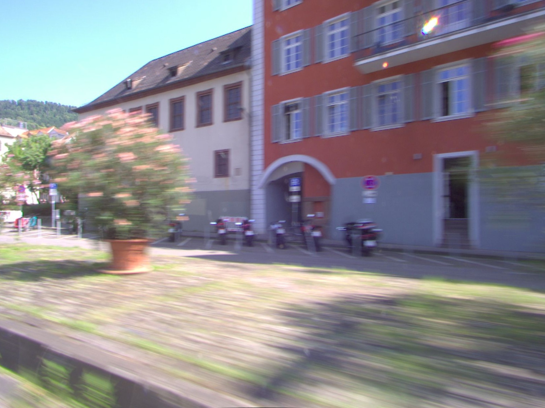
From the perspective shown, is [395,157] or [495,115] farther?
[395,157]

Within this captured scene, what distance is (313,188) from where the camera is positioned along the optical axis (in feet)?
60.6

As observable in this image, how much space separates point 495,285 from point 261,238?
37.5 ft

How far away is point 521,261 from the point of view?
38.1 ft

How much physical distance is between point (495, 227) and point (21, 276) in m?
15.2

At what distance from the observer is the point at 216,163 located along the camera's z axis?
21.7 meters

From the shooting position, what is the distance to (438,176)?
14.7 m

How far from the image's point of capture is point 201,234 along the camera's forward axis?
19.6 metres

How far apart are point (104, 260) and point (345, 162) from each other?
41.7 feet

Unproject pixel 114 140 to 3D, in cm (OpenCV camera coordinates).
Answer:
(-277, -108, 579)

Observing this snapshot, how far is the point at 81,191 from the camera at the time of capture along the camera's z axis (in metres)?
5.00

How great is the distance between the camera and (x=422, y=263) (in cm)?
1110

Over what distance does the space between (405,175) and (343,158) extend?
3.11 m

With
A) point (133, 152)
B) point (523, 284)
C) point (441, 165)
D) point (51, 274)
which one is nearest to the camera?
point (133, 152)

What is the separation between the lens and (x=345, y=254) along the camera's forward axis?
13.0m

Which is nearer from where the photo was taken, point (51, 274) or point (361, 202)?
point (51, 274)

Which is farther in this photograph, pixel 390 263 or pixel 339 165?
pixel 339 165

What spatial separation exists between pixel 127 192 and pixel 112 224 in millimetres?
555

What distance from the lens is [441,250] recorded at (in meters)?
13.6

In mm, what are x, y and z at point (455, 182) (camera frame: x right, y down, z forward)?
(10574, -1206, 19890)

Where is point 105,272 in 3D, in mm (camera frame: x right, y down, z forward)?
(-2860, 1126, 5594)

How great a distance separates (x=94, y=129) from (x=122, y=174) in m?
0.82

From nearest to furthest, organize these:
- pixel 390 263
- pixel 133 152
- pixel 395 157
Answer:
pixel 133 152
pixel 390 263
pixel 395 157
